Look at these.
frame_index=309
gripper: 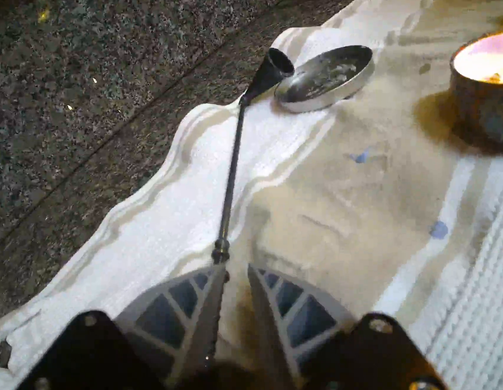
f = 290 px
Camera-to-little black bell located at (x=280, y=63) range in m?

The camera is 0.239 m from the little black bell located at (x=280, y=63).

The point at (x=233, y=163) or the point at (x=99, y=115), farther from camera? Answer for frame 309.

Farther: the point at (x=99, y=115)

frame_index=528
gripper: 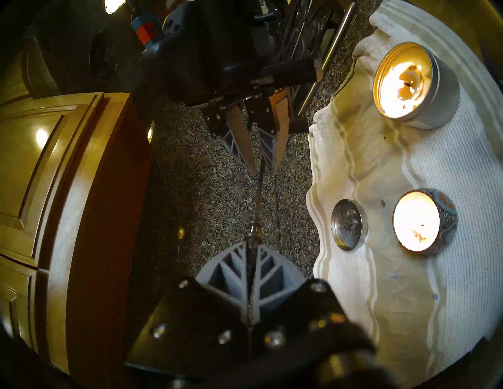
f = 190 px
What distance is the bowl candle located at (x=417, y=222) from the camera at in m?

About 0.158 m from the camera.

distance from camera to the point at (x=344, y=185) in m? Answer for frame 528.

Close to 0.319 m.

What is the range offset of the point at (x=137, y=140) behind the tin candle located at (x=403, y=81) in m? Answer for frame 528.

0.360 m.

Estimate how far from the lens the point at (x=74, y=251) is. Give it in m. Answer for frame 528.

The depth is 0.275 m.

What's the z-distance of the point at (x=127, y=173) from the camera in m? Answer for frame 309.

Depth: 0.312 m.

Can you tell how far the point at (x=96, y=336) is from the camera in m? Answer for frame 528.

The depth is 0.309 m.

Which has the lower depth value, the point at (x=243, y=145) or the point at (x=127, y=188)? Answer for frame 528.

Pretty sure it's the point at (x=243, y=145).

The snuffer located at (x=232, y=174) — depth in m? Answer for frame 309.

Close to 0.197 m.

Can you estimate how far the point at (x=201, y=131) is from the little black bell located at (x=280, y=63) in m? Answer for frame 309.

My estimate is 0.089 m.

